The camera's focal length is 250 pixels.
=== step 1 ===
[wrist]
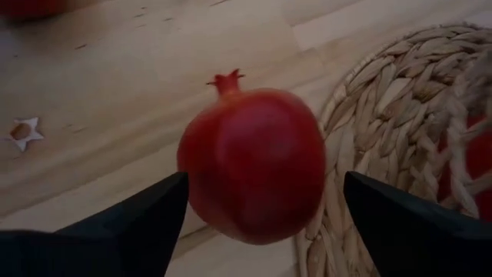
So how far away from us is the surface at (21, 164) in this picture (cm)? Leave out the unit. 14.5
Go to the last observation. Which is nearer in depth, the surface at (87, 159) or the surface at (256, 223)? surface at (256, 223)
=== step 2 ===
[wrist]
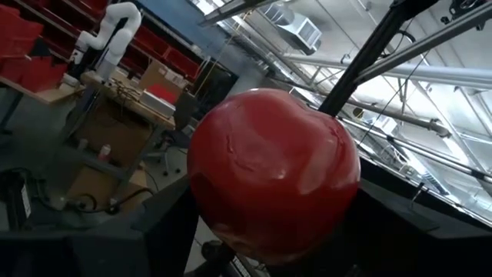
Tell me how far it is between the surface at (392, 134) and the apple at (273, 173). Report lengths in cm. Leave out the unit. 509.6
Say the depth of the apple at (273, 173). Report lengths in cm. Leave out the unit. 7.7
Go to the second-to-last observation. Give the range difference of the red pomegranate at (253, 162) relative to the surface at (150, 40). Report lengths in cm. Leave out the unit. -7.2
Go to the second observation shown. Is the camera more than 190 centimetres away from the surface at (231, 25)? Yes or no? Yes.
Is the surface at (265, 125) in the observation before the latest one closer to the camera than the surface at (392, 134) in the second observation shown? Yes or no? Yes.
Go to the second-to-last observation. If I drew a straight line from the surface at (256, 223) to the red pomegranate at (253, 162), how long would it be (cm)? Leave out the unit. 2.5
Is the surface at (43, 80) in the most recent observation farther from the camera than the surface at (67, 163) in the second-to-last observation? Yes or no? Yes.
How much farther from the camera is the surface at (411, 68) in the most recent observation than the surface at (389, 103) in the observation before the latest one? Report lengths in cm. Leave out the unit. 309.1
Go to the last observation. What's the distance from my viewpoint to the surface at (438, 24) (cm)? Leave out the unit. 308.9
